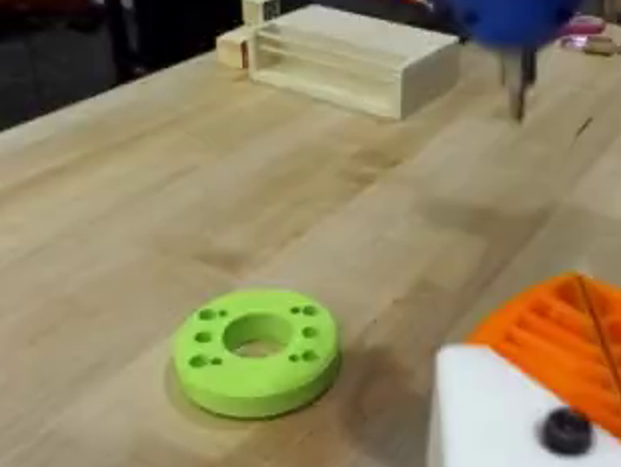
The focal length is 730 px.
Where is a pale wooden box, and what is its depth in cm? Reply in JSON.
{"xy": [349, 61], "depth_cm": 69.7}
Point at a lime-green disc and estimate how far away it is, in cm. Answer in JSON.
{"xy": [255, 351], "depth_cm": 40.7}
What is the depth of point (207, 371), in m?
0.369
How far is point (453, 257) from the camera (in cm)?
49.9
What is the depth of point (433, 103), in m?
0.722
